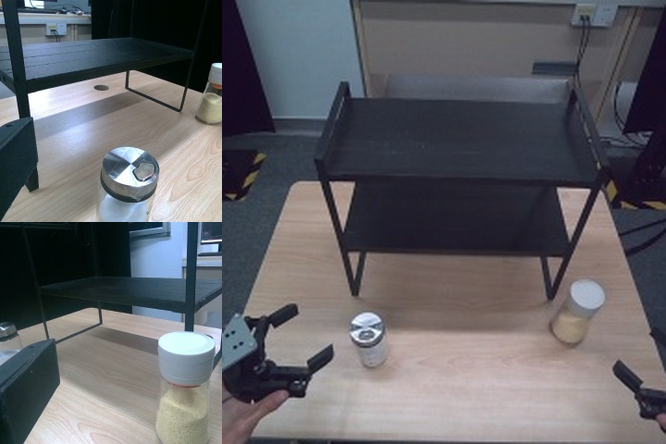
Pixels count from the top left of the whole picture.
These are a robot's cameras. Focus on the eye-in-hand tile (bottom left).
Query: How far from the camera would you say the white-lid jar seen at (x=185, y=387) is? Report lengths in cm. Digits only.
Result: 24.5
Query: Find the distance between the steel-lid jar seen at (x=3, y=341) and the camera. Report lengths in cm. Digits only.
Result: 53.4
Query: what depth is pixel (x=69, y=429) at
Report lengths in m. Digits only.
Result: 0.332
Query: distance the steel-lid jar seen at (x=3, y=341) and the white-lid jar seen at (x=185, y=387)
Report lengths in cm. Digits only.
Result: 46.5
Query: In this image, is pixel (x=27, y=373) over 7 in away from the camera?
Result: Nope
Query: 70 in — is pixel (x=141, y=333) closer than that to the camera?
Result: Yep
